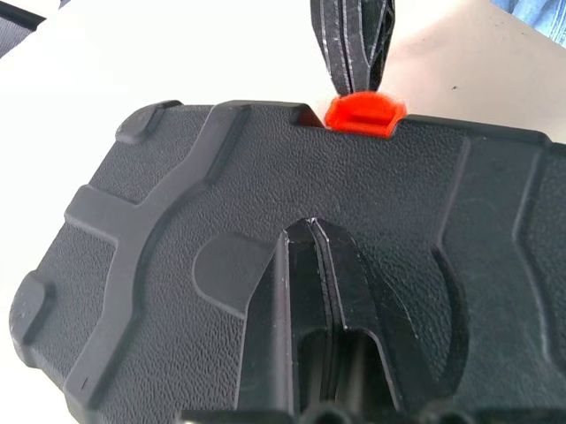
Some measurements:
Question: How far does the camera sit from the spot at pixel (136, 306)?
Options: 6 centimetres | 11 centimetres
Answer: 11 centimetres

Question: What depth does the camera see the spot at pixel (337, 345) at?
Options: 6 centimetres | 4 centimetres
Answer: 6 centimetres

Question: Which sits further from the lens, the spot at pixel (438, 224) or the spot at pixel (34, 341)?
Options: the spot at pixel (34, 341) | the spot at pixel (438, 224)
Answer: the spot at pixel (34, 341)

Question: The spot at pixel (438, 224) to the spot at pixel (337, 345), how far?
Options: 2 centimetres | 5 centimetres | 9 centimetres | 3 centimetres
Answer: 5 centimetres

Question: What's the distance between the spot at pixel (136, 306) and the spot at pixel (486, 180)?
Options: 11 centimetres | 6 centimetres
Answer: 11 centimetres

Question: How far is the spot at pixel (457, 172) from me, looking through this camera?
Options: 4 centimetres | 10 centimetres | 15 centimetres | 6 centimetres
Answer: 10 centimetres

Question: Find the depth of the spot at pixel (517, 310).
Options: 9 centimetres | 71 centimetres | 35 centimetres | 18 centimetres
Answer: 9 centimetres

